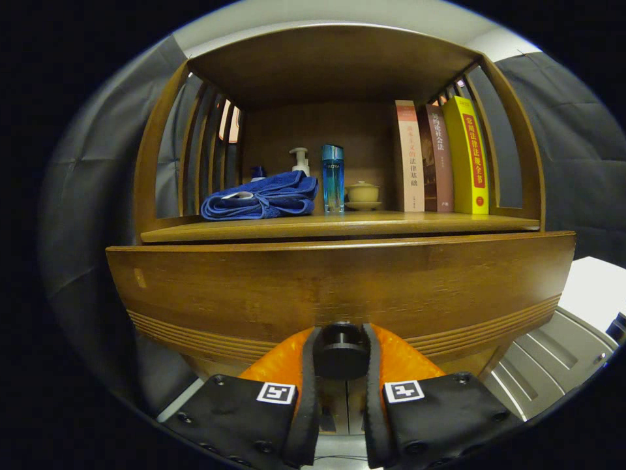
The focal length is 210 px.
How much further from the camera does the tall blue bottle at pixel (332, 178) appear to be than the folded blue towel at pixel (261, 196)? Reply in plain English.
Compared with the folded blue towel at pixel (261, 196), the tall blue bottle at pixel (332, 178) is farther from the lens by 19.3 cm.
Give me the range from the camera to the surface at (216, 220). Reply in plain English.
The distance between the lens and the surface at (216, 220) is 37.2 cm.
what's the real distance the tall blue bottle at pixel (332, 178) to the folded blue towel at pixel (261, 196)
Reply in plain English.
From the tall blue bottle at pixel (332, 178) to the folded blue towel at pixel (261, 196) it is 25.7 cm.
